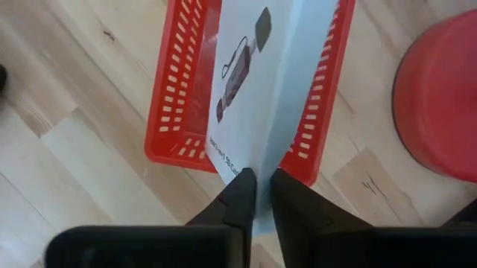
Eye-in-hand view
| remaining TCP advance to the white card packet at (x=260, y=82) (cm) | 0.7 |
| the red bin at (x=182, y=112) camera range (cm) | 18.9 |
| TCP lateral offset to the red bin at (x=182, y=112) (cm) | 5.4 to the left |
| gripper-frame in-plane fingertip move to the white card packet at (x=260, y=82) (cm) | 0.2 to the left / 4.1 up |
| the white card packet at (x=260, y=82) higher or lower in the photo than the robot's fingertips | higher |
